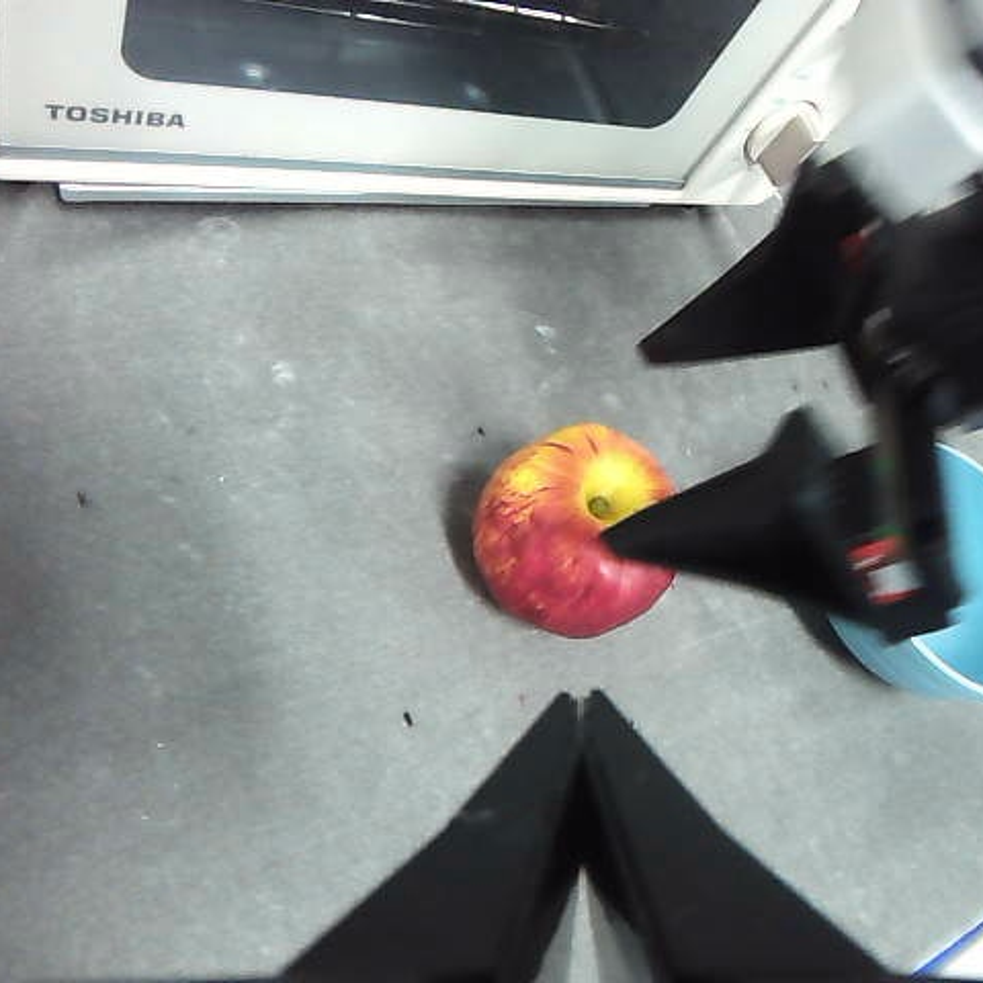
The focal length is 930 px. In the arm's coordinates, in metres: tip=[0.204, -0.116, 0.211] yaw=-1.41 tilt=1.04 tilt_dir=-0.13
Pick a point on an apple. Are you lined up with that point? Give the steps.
Apple: pixel (574, 482)
Where the gripper would land if lowered straight down: (291, 953)
Offset right in the image ≈ 0.055 m
Offset up in the image ≈ 0.136 m
Image right, in the arm's axes = (cos(yaw), sin(yaw)) = (cos(-1.41), sin(-1.41)) = (0.160, -0.987)
Image up, in the arm's axes = (-sin(yaw), cos(yaw)) = (0.987, 0.160)
Move = offset right * image right + offset up * image up = 0.055 * (0.160, -0.987) + 0.136 * (0.987, 0.160) = (0.143, -0.033) m
New position = tip + move = (0.204, -0.116) + (0.143, -0.033) = (0.347, -0.149) m
Length of the move = sqrt(0.143^2 + (-0.033)^2) = 0.147 m
Lined up (within 0.02 m)? 0.147 >= 0.02, so no
